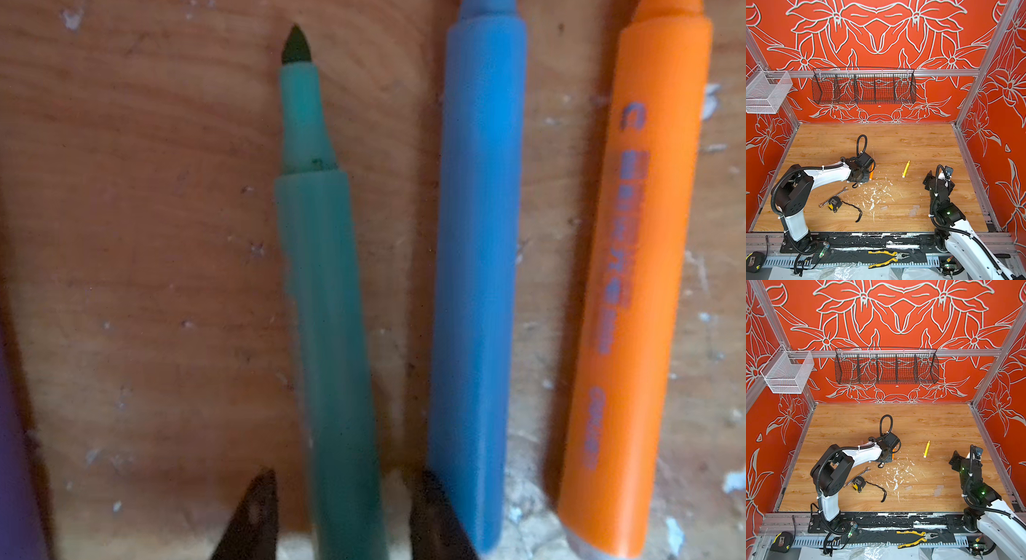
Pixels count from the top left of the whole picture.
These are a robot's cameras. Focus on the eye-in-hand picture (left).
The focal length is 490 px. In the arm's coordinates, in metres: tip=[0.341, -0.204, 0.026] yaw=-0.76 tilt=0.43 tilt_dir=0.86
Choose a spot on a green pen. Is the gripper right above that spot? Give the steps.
Green pen: pixel (319, 269)
Going straight down, the gripper lands at: (330, 503)
Error right in the picture ≈ -0.002 m
Error up in the picture ≈ 0.042 m
Picture right, in the arm's axes = (cos(yaw), sin(yaw)) = (cos(-0.76), sin(-0.76)) = (0.725, -0.689)
Picture up, in the arm's axes = (-sin(yaw), cos(yaw)) = (0.689, 0.725)
Move = error right · picture right + error up · picture up = -0.002 · (0.725, -0.689) + 0.042 · (0.689, 0.725) = (0.027, 0.032) m
Goal = tip + move = (0.341, -0.204) + (0.027, 0.032) = (0.368, -0.172) m
Length of the move = √(0.027² + 0.032²) = 0.042 m
Lined up (within 0.02 m)? 0.042 ≥ 0.02, so no
